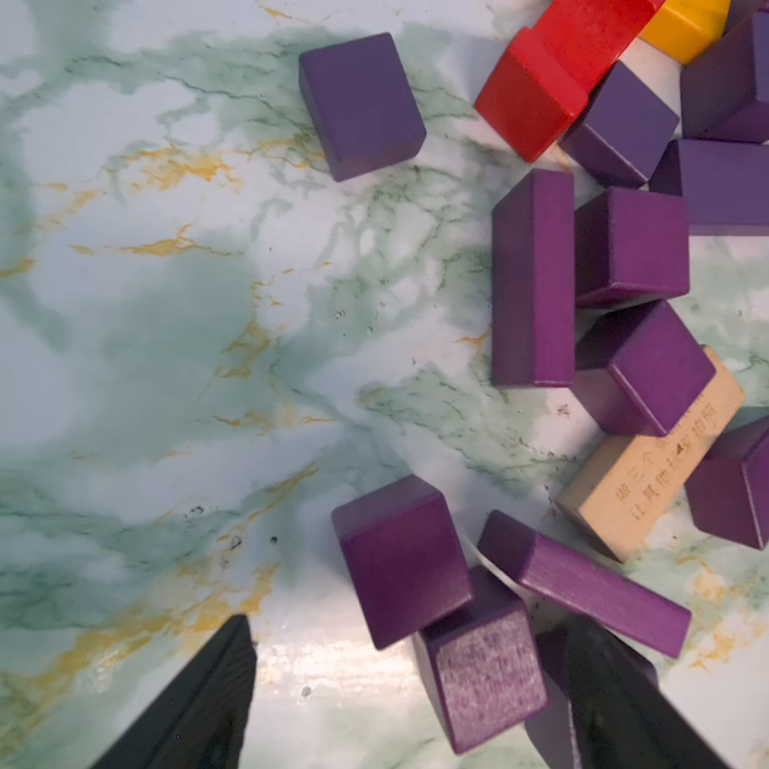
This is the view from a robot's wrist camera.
Would the gripper still be short of the purple brick at <482, 669> after advancing 30 millimetres in the direction it points? True or false?
false

Tell me how to nudge the arm so it's aiming right at the purple brick at <482, 669>. Use mm. Count right and up as positive.
[21, -31]

